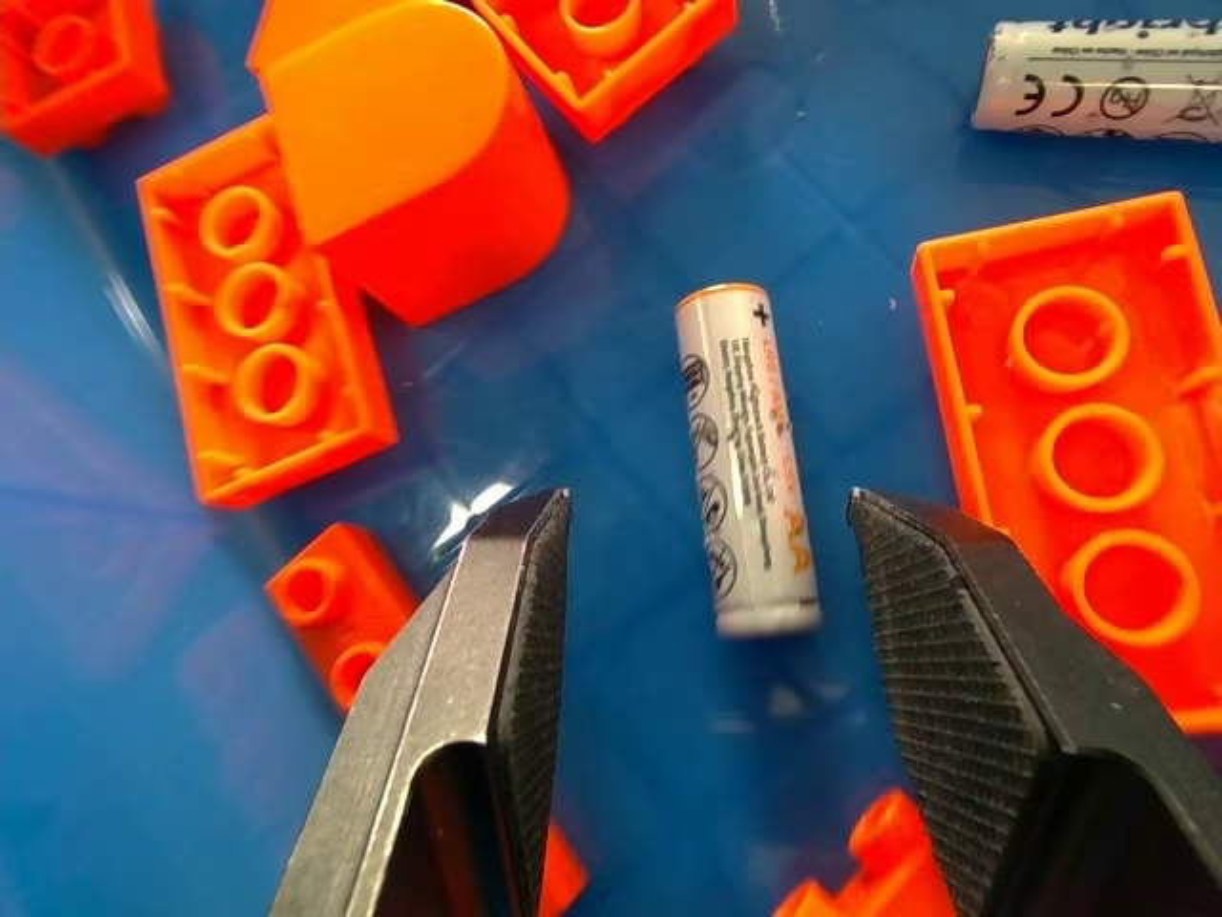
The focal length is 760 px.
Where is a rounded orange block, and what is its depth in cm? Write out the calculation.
Pixel: (417, 155)
Endpoints: (286, 182), (529, 101)
Apparent size = √((529 - 286)² + (182 - 101)²) = 256 px
True size ≈ 3.7 cm
Depth = focal length × true size / apparent size = 760 × 3.7 / 256 = 11.0 cm
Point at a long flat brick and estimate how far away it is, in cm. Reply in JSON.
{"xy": [1081, 440], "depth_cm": 9.8}
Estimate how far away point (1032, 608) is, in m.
0.069
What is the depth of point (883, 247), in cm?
12.0
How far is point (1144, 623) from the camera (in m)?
0.091
